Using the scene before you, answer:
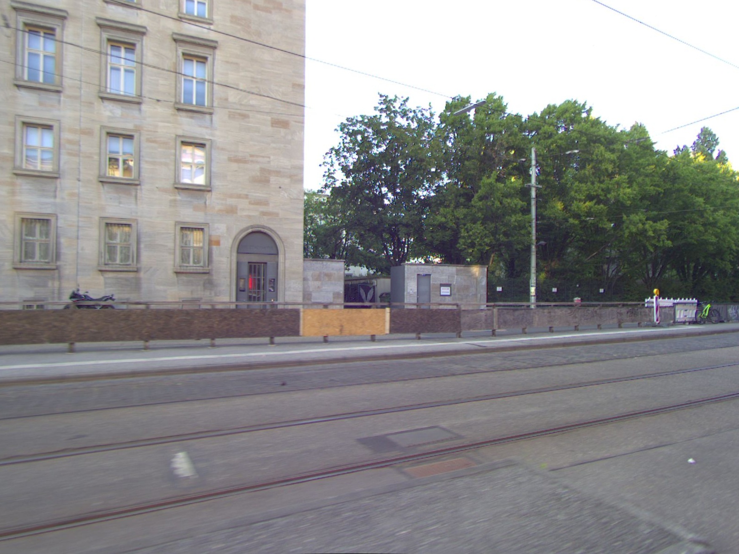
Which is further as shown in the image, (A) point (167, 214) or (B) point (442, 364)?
(A) point (167, 214)

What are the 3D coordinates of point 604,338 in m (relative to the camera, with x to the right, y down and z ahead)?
(7.18, 1.82, 14.16)

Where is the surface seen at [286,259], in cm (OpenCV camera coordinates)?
(-455, -90, 2470)

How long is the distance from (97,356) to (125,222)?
15.6 meters

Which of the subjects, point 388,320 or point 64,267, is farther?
point 64,267

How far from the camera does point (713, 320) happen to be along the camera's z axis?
21370 millimetres

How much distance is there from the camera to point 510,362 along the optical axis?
370 inches

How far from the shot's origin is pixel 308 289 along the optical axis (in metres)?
25.6

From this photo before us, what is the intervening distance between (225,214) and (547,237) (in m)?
23.0

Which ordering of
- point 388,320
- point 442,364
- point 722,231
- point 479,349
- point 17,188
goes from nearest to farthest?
point 442,364 → point 479,349 → point 388,320 → point 17,188 → point 722,231

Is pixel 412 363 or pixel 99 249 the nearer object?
pixel 412 363

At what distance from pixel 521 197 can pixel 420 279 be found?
33.6ft

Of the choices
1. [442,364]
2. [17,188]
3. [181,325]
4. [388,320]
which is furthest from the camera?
[17,188]

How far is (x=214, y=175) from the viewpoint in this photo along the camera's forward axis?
2333cm

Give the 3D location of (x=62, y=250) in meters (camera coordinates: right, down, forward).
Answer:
(-14.25, -1.18, 20.63)

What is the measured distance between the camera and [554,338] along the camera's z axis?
12965 mm

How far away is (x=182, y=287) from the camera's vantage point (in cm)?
2262

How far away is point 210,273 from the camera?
76.0 ft

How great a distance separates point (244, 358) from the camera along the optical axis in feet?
28.4

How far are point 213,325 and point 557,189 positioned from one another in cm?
2955

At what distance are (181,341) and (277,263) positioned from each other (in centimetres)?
1248

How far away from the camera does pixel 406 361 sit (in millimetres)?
9430

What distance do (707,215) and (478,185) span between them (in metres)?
18.0
